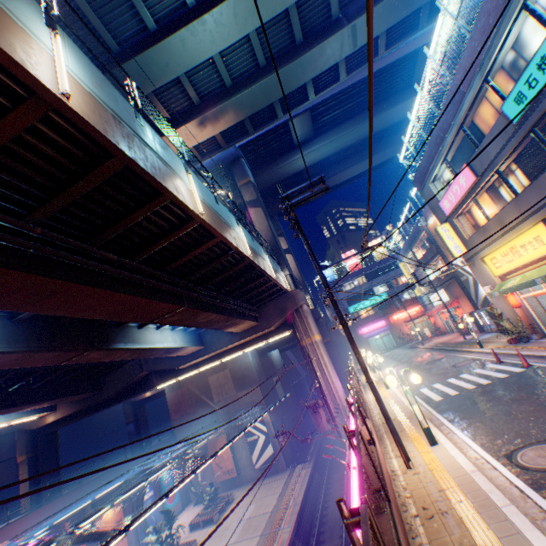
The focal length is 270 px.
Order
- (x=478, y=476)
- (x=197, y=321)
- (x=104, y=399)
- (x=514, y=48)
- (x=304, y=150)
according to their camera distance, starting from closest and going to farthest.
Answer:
1. (x=478, y=476)
2. (x=514, y=48)
3. (x=197, y=321)
4. (x=104, y=399)
5. (x=304, y=150)

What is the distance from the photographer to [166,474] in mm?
29344

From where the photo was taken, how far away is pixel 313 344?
2217 centimetres

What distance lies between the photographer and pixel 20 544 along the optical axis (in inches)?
423

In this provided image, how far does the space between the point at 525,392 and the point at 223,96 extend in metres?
24.9

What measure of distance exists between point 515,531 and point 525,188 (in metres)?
12.8

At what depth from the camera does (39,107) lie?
16.3ft

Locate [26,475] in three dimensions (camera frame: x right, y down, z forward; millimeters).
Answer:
(-24144, 19807, 26688)

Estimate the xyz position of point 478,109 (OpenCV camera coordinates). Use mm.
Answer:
(9853, -7845, 13109)

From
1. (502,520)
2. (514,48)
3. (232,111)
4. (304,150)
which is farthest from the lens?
(304,150)

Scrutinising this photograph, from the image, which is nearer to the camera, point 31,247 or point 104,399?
point 31,247

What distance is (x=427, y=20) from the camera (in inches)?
895

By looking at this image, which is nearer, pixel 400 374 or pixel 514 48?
pixel 514 48

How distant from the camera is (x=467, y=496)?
555cm

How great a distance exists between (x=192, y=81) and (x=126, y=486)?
28153 millimetres

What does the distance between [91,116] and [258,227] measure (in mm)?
20828

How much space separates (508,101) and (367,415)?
1306cm

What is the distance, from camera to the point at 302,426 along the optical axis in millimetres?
41562

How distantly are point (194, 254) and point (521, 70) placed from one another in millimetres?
14658

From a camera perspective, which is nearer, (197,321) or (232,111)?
(197,321)

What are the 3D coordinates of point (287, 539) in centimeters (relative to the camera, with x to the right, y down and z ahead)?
(95, 1695, 1736)

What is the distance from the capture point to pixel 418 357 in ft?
91.2

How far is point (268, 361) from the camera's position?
3956 centimetres
